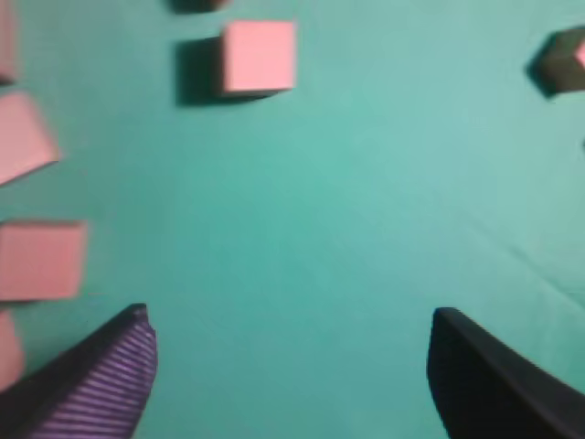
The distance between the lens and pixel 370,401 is 279 millimeters.
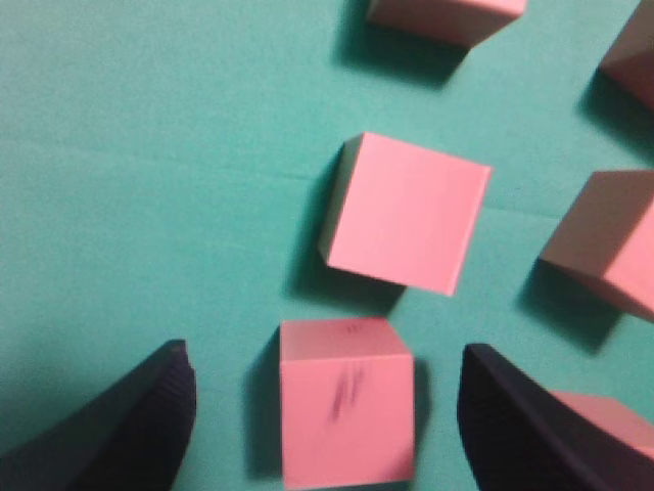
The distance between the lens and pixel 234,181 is 135 millimeters.
